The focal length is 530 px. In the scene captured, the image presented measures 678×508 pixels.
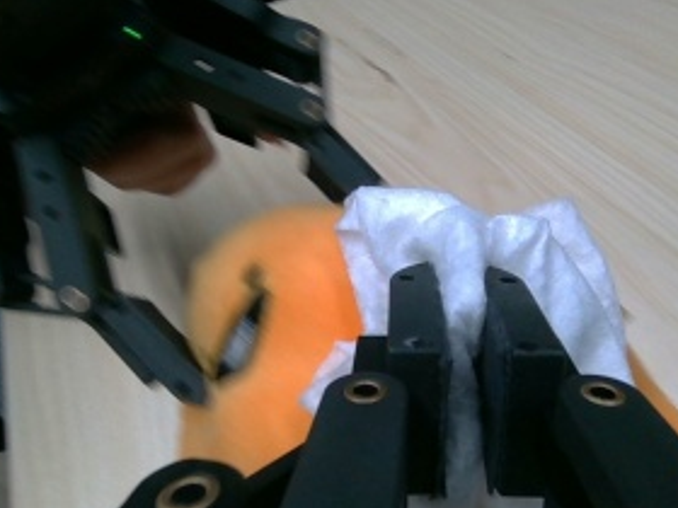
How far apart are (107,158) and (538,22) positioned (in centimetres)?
33.9

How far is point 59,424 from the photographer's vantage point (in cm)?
22.7

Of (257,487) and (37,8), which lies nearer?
(257,487)

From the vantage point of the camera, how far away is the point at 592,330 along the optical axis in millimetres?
99

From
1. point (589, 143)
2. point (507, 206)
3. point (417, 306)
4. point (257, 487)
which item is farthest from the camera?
point (589, 143)

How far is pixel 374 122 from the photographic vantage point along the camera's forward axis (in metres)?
0.335

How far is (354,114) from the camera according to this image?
345mm

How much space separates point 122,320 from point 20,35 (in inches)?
3.06

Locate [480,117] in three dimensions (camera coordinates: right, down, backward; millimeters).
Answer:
(87, -84, -318)

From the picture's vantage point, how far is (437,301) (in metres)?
0.085

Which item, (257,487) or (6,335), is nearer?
(257,487)

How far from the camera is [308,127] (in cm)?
15.3

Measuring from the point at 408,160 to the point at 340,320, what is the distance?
20.8 centimetres

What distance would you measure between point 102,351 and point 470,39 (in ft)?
1.049

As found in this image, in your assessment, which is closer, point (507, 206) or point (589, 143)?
point (507, 206)

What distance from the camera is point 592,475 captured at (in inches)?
2.09

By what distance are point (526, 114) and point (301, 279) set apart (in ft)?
0.811

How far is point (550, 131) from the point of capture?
11.65 inches

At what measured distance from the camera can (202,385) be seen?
0.123 m

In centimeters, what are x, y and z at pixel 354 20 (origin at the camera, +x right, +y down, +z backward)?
(1.4, -19.5, -44.4)

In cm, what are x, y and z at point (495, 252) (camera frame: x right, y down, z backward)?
(3.4, 0.0, -11.1)

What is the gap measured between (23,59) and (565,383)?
157 millimetres

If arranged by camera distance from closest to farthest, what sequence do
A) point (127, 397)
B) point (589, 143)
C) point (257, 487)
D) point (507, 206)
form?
point (257, 487)
point (127, 397)
point (507, 206)
point (589, 143)
